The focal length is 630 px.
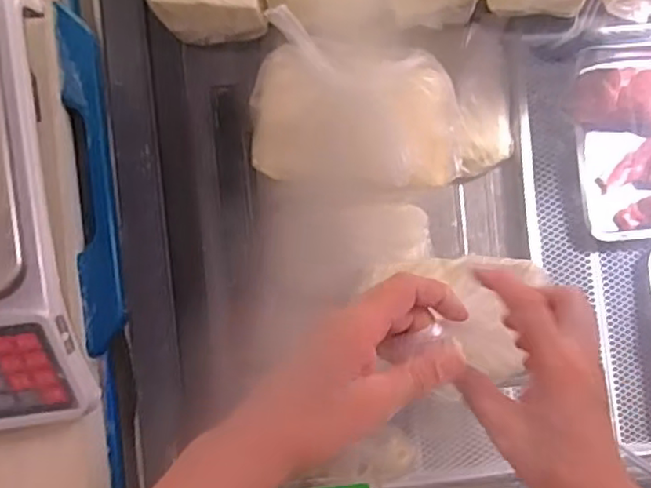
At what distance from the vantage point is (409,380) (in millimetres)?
368

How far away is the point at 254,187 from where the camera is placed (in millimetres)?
632

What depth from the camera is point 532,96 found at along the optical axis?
100.8 centimetres

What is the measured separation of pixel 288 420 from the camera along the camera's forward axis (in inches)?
13.76

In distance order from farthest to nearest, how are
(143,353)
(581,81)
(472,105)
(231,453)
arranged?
(581,81) > (472,105) > (143,353) > (231,453)

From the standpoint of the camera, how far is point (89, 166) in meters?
0.661

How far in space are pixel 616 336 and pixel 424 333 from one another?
2.028 feet

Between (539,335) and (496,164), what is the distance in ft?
1.500

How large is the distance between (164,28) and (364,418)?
470mm

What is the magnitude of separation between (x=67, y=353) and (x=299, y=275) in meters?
0.224

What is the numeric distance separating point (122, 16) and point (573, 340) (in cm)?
53.0

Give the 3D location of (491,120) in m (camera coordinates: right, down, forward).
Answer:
(0.208, -0.148, 0.781)

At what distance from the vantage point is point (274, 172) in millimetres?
633

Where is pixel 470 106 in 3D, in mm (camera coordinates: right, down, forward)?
(178, -161, 770)

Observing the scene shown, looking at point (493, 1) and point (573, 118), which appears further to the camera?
point (573, 118)

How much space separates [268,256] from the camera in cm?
64.7

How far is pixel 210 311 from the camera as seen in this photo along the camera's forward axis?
63.0cm

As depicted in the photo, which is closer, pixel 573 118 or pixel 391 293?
pixel 391 293

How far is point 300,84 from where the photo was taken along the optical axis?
61.2cm

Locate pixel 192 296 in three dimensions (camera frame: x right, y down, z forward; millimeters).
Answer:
(-117, 55, 632)

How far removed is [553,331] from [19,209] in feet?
1.232

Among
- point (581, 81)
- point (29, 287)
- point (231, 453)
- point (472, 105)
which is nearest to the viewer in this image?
point (231, 453)

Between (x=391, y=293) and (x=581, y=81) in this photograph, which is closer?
(x=391, y=293)
